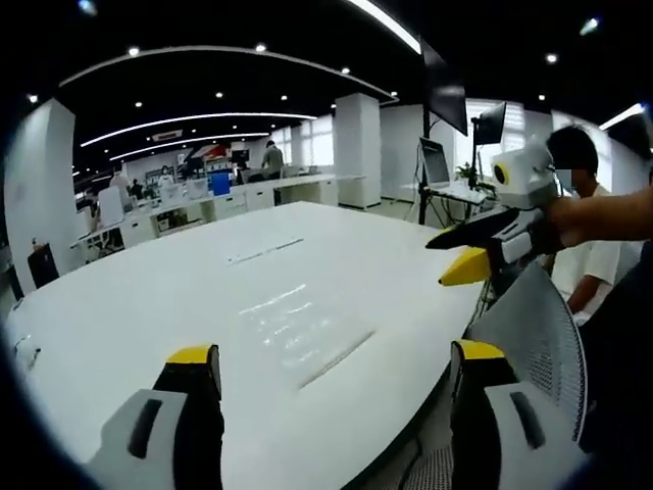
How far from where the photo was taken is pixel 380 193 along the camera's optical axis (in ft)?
15.652

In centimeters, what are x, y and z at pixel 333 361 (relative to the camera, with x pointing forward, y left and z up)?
(28.4, -0.1, -16.8)

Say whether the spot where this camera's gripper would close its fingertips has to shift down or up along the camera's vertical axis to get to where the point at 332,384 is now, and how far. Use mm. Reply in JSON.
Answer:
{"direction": "down", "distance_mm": 134}

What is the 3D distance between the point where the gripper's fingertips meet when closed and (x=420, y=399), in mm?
205

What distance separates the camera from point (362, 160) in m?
4.190

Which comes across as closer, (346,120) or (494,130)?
(494,130)

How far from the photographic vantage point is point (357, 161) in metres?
4.274

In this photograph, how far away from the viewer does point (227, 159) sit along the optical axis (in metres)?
5.792

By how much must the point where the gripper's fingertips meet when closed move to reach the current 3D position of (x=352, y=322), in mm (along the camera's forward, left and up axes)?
(243, -38, -84)

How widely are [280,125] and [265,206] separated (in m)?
4.696

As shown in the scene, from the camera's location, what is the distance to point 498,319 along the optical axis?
0.232 metres

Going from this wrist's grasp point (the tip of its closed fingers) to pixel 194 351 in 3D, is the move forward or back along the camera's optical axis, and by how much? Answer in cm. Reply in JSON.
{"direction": "back", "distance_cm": 4.3}

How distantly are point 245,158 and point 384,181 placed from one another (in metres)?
3.528

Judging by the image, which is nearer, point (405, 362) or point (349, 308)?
point (405, 362)

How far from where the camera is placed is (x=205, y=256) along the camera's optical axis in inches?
25.21

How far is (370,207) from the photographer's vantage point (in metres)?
4.585

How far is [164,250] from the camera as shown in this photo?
2.299 feet

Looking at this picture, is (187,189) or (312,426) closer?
(312,426)

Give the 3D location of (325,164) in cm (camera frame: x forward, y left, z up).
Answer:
(538.0, 16.9, 213.2)

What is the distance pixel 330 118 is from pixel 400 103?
1833 millimetres

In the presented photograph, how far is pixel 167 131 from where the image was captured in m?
3.724

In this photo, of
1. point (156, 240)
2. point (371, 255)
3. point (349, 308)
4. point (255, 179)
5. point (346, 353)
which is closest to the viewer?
point (346, 353)

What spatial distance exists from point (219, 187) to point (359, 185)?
9.095 ft

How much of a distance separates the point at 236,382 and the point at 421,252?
1.944ft

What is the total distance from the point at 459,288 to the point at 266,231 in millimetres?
736

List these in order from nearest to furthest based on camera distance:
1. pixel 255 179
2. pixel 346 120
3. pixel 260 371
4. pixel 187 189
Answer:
pixel 260 371 < pixel 187 189 < pixel 255 179 < pixel 346 120

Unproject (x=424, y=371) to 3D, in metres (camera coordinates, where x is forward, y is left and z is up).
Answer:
(0.252, -0.132, -0.178)
